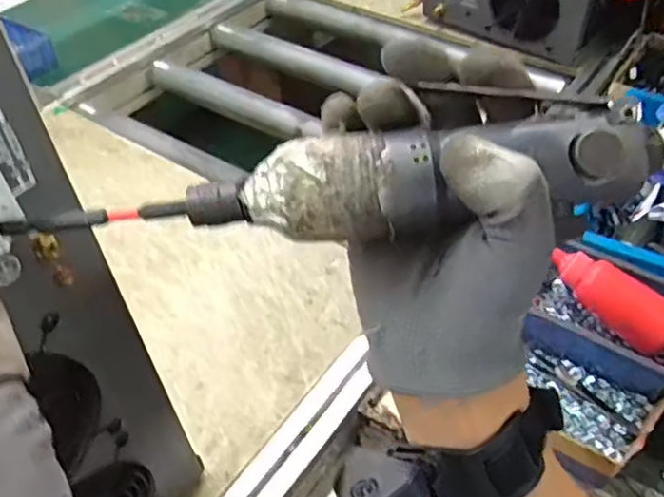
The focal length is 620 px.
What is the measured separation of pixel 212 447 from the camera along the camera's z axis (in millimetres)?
532

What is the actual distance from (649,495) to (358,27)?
35.37 inches

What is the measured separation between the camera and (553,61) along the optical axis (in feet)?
3.09

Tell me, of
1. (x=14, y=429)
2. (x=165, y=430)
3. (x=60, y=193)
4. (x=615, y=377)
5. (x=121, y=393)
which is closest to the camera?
(x=14, y=429)

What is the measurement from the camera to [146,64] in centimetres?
104.9

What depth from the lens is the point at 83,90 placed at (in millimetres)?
964

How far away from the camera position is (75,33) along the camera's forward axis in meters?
1.12

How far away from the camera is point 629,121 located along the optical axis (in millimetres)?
232

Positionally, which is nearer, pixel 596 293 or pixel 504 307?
pixel 504 307

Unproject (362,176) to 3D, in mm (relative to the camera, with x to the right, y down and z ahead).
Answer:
(12, -27, 229)

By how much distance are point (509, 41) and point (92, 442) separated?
854mm

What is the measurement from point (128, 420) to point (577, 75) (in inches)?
32.00

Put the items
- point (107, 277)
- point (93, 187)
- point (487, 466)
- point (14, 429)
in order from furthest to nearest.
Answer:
1. point (93, 187)
2. point (107, 277)
3. point (487, 466)
4. point (14, 429)

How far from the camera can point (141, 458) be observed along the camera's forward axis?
0.43 meters

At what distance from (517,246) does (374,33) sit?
37.51 inches

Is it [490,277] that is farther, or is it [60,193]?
[60,193]

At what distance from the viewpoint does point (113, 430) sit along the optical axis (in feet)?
1.28

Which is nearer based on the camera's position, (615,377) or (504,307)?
(504,307)

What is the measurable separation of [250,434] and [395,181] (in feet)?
1.23

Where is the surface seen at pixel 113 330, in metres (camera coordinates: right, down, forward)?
(-0.124, 0.047, 0.361)

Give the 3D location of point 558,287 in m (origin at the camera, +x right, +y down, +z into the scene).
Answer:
(0.207, 0.036, 0.553)

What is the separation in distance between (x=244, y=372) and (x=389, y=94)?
1.336 ft

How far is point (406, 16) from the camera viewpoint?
104.2cm
